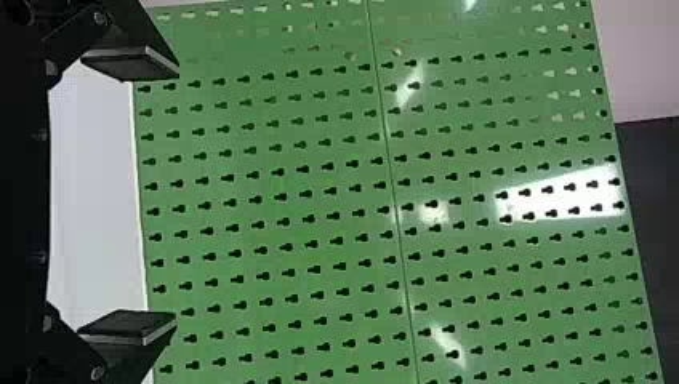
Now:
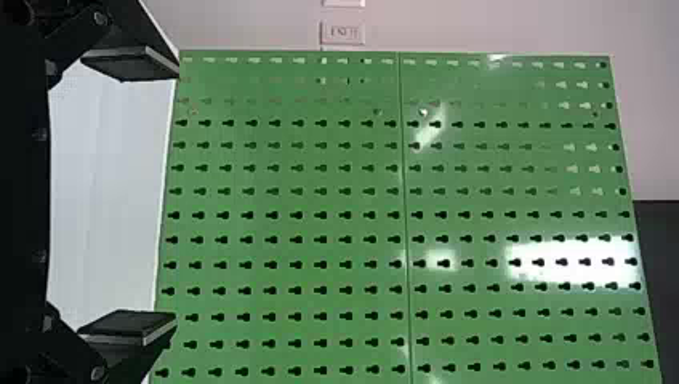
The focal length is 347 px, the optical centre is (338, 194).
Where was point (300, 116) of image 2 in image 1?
[269, 68]
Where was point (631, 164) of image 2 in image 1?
[611, 86]
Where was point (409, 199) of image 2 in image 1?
[391, 143]
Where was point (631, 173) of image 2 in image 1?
[612, 96]
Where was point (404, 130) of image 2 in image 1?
[379, 72]
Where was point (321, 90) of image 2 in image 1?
[288, 39]
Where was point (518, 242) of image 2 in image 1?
[503, 175]
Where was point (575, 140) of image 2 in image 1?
[554, 65]
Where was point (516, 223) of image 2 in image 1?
[500, 156]
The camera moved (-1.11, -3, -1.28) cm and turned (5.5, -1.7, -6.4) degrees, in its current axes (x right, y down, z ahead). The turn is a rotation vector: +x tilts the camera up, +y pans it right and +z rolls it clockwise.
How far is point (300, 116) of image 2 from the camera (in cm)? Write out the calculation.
In image 1: (269, 68)
Lens distortion: small
With the camera's turn undone = (269, 68) rotated by (-5.5, 1.7, 6.4) degrees = (294, 99)
Shift in y = 99 − 116 = -17 px
Pixels from centre = 99 − 194 = -95 px
Depth = (focal length × move down − pixels from centre × move ahead) ÷ shift = (347 × (-3) − (-95) × (-1.28)) ÷ (-17) = (-1041 − 121.6) ÷ (-17) = -1162.6 ÷ (-17) = 68.4 cm
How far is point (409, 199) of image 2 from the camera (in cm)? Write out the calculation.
In image 1: (391, 143)
Lens distortion: small
With the camera's turn undone = (391, 143) rotated by (-5.5, 1.7, 6.4) degrees = (405, 183)
Shift in y = 183 − 199 = -16 px
Pixels from centre = 183 − 194 = -11 px
Depth = (focal length × move down − pixels from centre × move ahead) ÷ shift = (347 × (-3) − (-11) × (-1.28)) ÷ (-16) = (-1041 − 14.08) ÷ (-16) = -1055.08 ÷ (-16) = 65.9 cm
